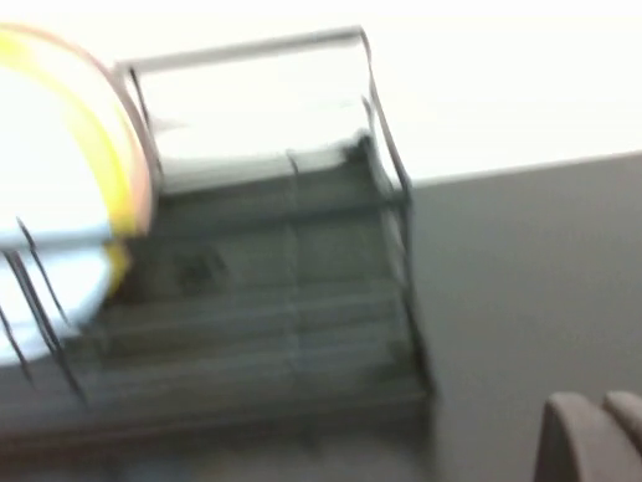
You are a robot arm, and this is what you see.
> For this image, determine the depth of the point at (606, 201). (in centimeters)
About 63.0 cm
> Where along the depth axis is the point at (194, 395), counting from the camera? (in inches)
About 18.6 in
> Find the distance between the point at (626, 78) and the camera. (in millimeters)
About 688 mm
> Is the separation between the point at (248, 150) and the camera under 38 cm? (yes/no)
No
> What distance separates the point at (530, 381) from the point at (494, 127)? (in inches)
About 12.1 in
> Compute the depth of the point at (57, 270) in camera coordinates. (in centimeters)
About 49.4 cm
